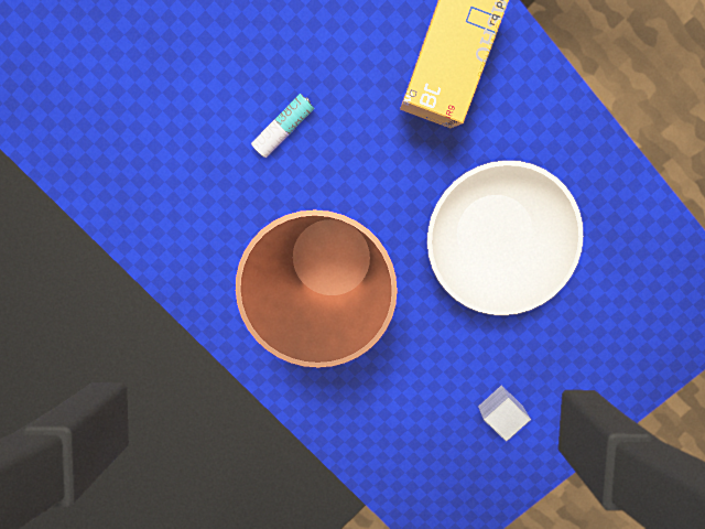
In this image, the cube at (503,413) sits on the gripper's right.
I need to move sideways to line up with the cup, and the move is three centimetres left.
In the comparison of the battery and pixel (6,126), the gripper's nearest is the battery.
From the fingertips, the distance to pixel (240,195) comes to thirty centimetres.
